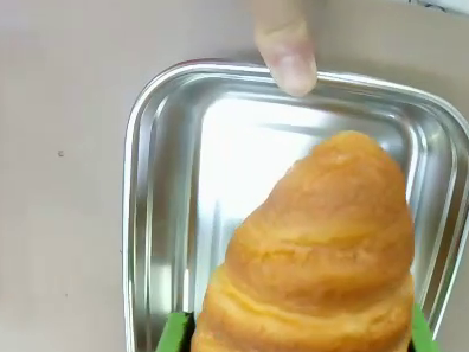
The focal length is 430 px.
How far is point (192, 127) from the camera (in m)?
0.192
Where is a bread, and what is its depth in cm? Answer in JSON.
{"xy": [300, 346], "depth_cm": 9.7}
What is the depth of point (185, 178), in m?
0.201
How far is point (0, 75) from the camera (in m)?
0.199
